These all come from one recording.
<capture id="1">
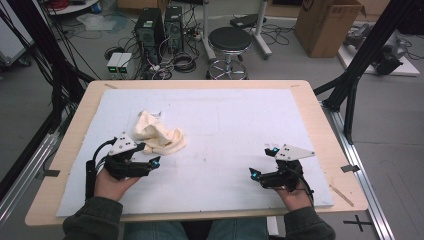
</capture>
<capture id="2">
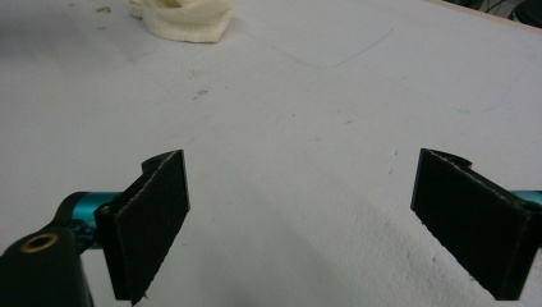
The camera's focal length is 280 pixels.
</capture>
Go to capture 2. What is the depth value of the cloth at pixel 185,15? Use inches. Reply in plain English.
The camera is 11.5 inches from the cloth at pixel 185,15.
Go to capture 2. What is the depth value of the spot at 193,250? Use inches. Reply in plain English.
Maybe 5.9 inches.
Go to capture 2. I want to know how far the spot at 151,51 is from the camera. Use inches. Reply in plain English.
It's roughly 11.3 inches from the lens.
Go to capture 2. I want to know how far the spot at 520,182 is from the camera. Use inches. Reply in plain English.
I'd estimate 7.0 inches.
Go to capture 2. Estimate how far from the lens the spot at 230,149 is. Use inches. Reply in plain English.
It's 7.8 inches away.
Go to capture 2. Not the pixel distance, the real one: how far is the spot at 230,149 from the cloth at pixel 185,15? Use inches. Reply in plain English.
It comes to 7.1 inches.
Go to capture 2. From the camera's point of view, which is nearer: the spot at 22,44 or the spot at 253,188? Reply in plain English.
It looks like the spot at 253,188 is nearer.
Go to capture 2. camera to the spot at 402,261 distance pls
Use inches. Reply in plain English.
About 5.7 inches from the camera.
